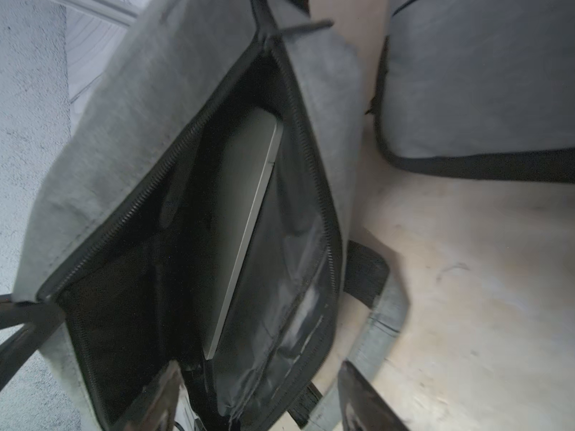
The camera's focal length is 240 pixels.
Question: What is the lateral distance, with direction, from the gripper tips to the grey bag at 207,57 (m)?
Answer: Left 0.022 m

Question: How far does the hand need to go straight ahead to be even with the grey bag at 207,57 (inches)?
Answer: 2.0 in

